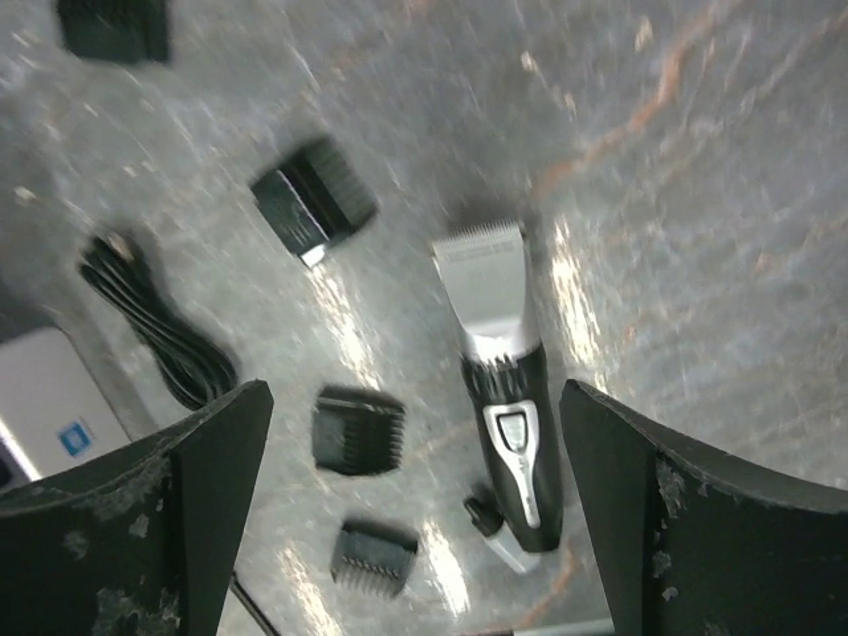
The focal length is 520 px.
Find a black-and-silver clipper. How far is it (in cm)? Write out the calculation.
Position in the image: (481, 264)
Endpoints: (472, 399), (546, 381)
Size in pixels = sqrt((546 - 472)**2 + (399 - 381)**2) = 76 px
True size ~ 3.6 cm
Depth = focal length * true size / size in pixels = 520 * 3.6 / 76 = 24.6 cm
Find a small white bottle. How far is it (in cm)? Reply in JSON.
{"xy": [486, 517], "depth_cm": 29.4}
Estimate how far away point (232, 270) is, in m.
0.275
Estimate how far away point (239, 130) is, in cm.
25.0
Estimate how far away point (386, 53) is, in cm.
23.1
